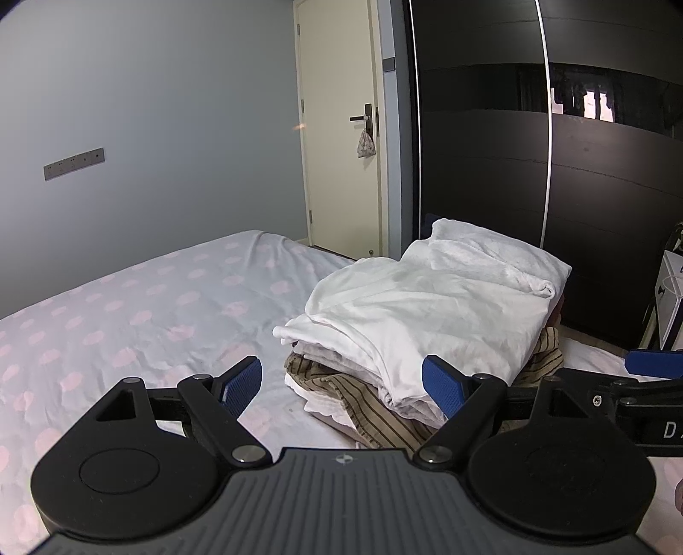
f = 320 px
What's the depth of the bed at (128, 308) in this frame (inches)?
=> Roughly 27.8 in
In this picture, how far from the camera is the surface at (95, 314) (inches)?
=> Roughly 26.8 in
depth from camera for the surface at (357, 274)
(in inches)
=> Roughly 18.7 in
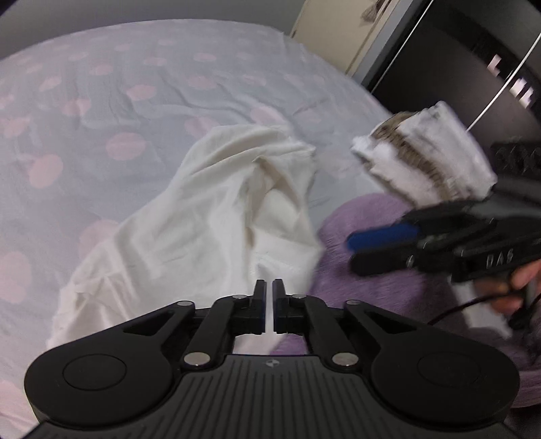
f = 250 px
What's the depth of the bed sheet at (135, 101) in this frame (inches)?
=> Roughly 14.9 in
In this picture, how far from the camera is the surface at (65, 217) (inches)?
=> Roughly 9.3 in
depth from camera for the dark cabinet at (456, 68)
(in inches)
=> Roughly 40.7 in
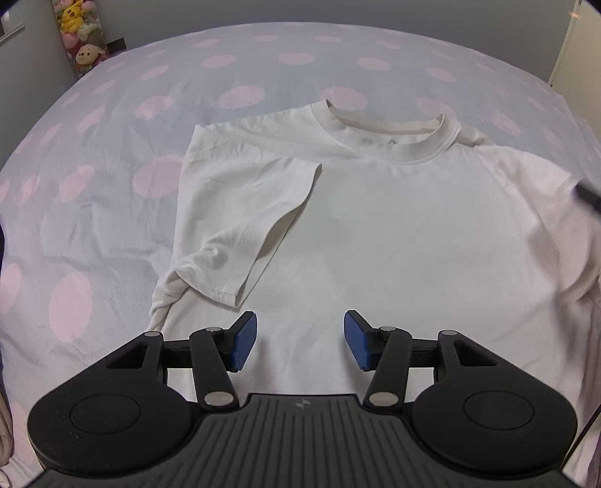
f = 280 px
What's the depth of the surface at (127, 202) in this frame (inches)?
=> Roughly 9.5 in
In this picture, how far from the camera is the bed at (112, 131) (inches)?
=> Roughly 12.2 in
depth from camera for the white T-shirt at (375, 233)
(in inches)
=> Roughly 8.9 in
